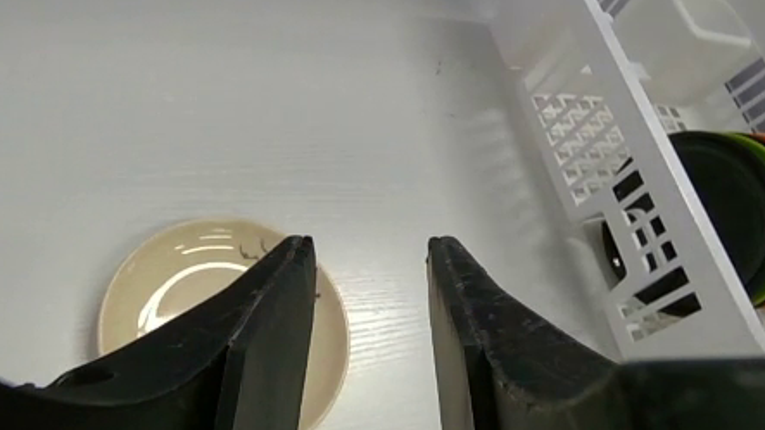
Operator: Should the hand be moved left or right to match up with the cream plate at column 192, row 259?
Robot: Left, no doubt.
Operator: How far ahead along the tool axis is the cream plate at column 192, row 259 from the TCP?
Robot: Looks like 0.145 meters.
